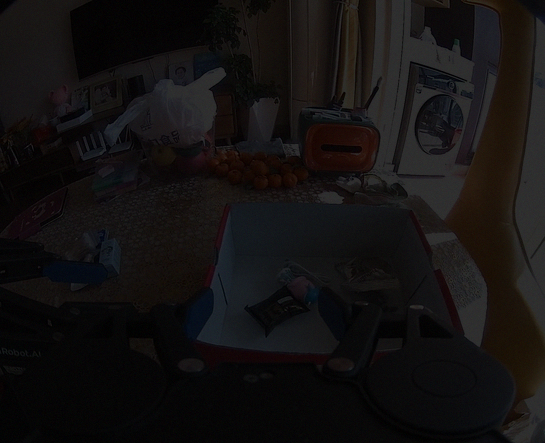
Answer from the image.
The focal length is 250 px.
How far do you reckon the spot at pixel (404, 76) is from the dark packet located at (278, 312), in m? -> Around 1.59 m
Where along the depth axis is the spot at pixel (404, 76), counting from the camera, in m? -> Around 1.17 m
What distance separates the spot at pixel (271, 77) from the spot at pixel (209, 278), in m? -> Around 1.77 m
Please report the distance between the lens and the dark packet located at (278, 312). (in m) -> Around 0.31 m
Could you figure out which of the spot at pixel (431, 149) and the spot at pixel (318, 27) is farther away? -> The spot at pixel (431, 149)
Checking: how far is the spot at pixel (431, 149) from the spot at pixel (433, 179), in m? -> Around 0.26 m
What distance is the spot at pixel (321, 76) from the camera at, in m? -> Around 1.39 m
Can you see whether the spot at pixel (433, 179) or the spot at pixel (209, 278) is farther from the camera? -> The spot at pixel (433, 179)
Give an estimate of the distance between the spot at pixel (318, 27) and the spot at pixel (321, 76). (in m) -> Around 0.35 m
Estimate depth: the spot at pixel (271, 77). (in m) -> Around 1.59 m
